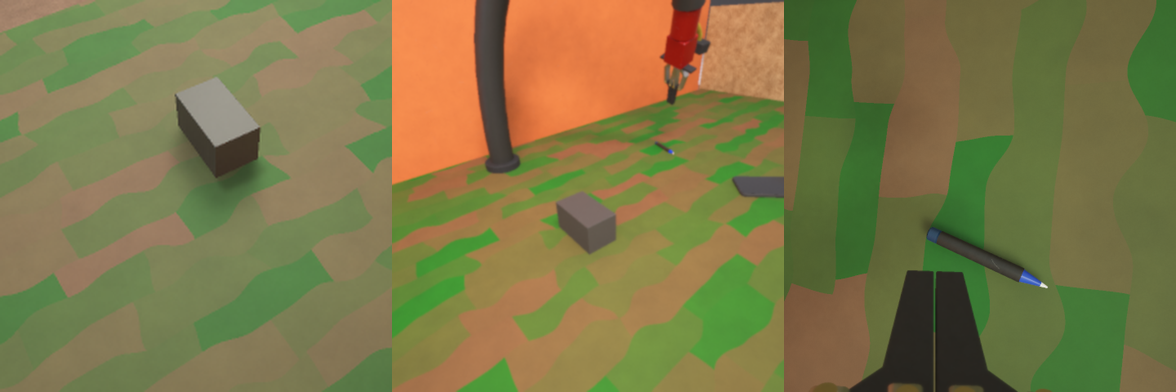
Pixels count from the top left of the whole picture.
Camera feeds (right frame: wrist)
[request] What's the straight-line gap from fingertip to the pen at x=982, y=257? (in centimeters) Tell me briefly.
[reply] About 12.0 centimeters from the pen at x=982, y=257.
